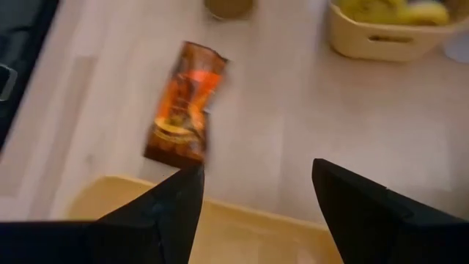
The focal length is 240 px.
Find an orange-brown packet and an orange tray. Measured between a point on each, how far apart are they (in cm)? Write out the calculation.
Orange-brown packet: pixel (184, 103), depth ~ 23.3 cm
Orange tray: pixel (242, 221), depth ~ 21.6 cm
Offset across the image ~ 12.2 cm
Depth offset = 23.3 - 21.6 = 1.7 cm
Distance = sqrt(offset across the image**2 + depth offset**2) = sqrt(12.2**2 + 1.7**2) = 12.3 cm
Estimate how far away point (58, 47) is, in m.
0.315
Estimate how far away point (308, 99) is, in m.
0.238
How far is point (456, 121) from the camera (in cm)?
21.0
